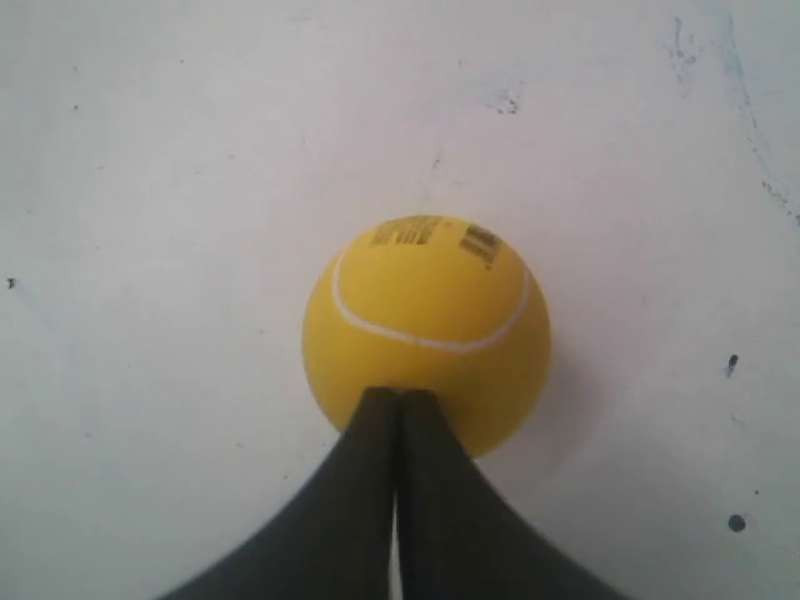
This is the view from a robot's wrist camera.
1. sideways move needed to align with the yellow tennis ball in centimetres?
Right: 0.7 centimetres
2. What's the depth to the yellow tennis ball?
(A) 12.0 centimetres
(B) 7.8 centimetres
(A) 12.0 centimetres
